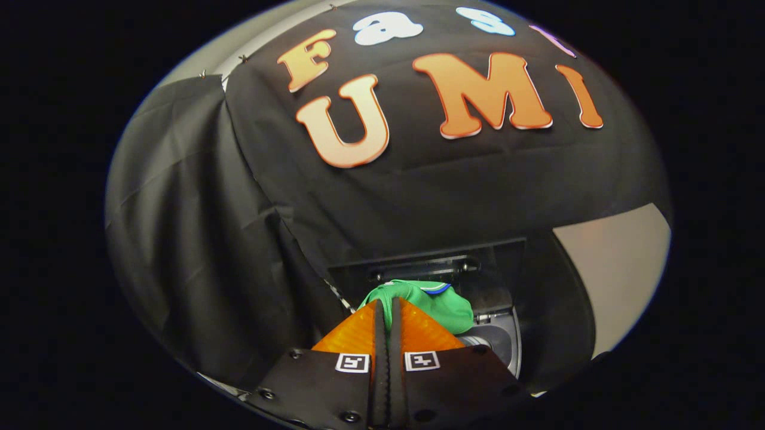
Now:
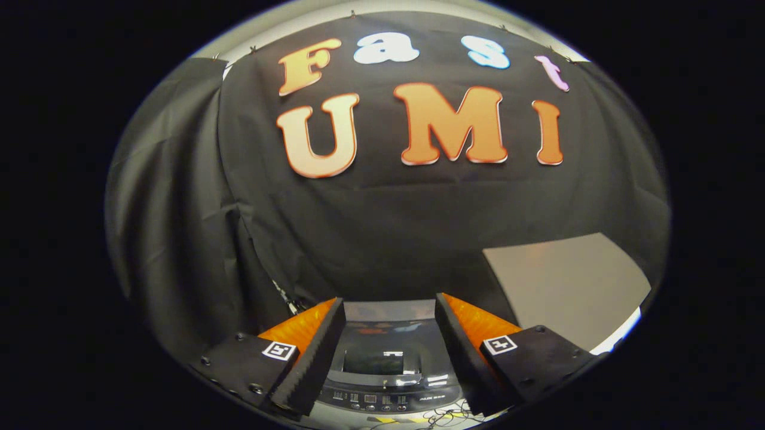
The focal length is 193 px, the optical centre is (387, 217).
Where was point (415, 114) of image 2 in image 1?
[443, 85]
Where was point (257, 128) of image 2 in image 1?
[277, 128]
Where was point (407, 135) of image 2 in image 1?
[441, 107]
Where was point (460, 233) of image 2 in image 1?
[508, 204]
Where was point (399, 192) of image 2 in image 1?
[444, 169]
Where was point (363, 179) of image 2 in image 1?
[404, 161]
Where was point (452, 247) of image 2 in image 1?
[502, 218]
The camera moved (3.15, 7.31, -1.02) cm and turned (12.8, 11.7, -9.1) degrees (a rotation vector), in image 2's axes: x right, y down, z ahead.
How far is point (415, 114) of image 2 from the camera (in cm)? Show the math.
In image 1: (443, 85)
Lens distortion: too large to triangulate
Depth by eye ≈ 48.9 cm
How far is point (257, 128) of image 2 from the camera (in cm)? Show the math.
In image 1: (277, 128)
Lens distortion: too large to triangulate
Depth by eye ≈ 52.2 cm
